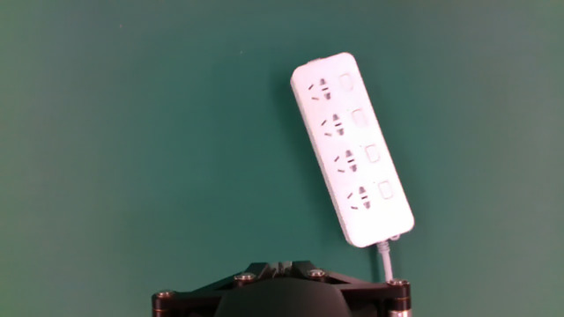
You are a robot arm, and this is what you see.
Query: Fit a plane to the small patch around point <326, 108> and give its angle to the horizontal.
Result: about 1 degree
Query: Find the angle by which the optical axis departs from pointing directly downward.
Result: about 7 degrees
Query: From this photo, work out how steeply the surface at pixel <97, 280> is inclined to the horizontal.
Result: about 0 degrees
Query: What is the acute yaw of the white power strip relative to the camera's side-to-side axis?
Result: about 71 degrees
